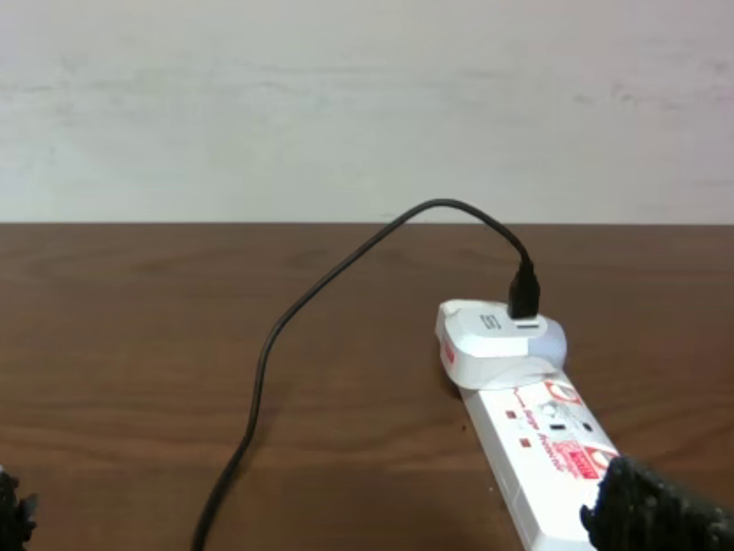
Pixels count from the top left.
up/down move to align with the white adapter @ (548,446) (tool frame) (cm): down: 11.6
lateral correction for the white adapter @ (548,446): right
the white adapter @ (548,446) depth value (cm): 29.8
